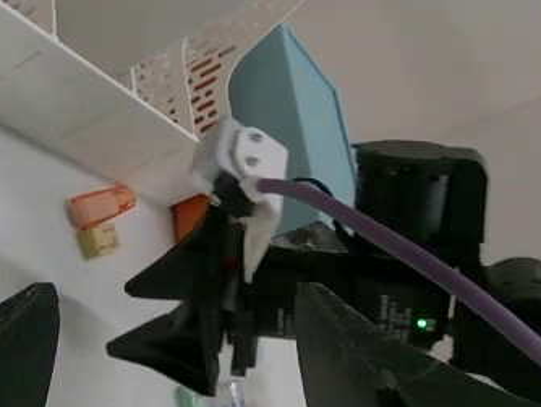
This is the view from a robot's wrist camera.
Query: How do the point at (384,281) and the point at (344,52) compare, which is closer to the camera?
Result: the point at (384,281)
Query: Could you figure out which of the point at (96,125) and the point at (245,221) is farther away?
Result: the point at (96,125)
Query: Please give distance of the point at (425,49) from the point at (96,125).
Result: 56.9 centimeters
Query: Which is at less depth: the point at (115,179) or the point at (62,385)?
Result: the point at (62,385)
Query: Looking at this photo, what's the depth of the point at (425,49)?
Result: 89.6 centimeters
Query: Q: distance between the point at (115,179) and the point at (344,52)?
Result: 44.9 centimeters
